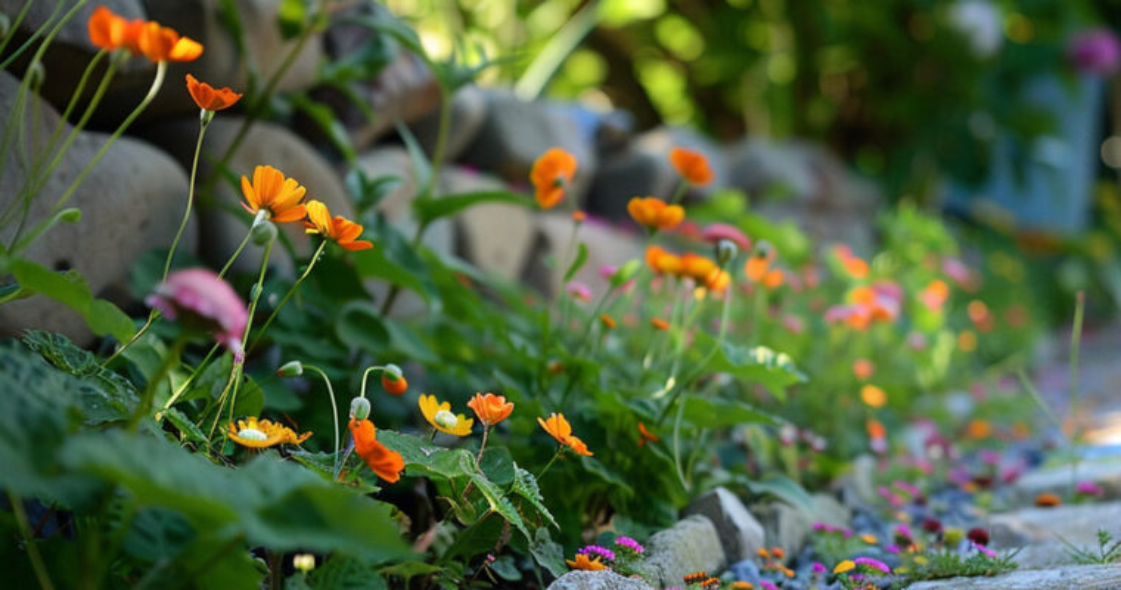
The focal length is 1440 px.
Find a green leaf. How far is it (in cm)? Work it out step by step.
Position in the image: (74, 298)
Edge pixels: (11, 261), (134, 332)
Size in pixels = √((134 − 11)² + (332 − 261)²) = 142 px
Real size ≈ 9.1 cm
Depth = focal length × real size ÷ size in pixels = 1440 × 9.1 ÷ 142 = 92.3 cm
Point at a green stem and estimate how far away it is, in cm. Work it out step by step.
Position in the image: (93, 161)
Edge pixels: (14, 255), (165, 62)
Size in pixels = √((165 − 14)² + (255 − 62)²) = 245 px
Real size ≈ 15.2 cm
Depth = focal length × real size ÷ size in pixels = 1440 × 15.2 ÷ 245 = 89.3 cm
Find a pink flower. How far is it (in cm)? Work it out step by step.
Position in the image: (202, 304)
Edge pixels: (160, 283), (244, 328)
Size in pixels = √((244 − 160)² + (328 − 283)²) = 95 px
Real size ≈ 5.2 cm
Depth = focal length × real size ÷ size in pixels = 1440 × 5.2 ÷ 95 = 78.8 cm
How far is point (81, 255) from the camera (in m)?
1.192
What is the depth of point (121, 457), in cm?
75.0
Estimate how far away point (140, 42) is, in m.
0.865
